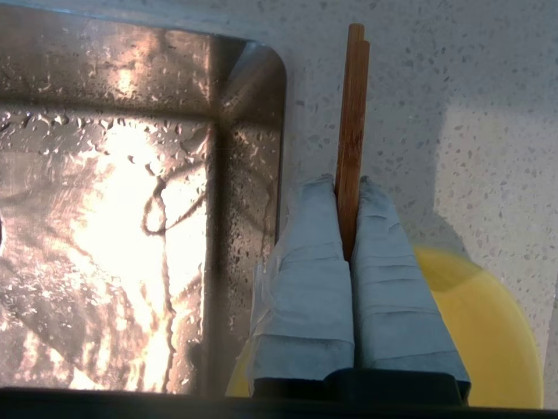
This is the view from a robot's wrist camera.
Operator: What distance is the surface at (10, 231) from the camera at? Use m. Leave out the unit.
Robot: 0.362
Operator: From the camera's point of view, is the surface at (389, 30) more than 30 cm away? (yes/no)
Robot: no
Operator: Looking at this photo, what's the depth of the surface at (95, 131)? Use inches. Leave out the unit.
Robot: 14.2
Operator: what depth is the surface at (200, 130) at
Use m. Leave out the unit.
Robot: 0.377
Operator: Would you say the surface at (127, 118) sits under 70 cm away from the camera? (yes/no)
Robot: yes
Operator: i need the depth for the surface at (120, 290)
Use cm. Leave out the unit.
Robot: 38.8
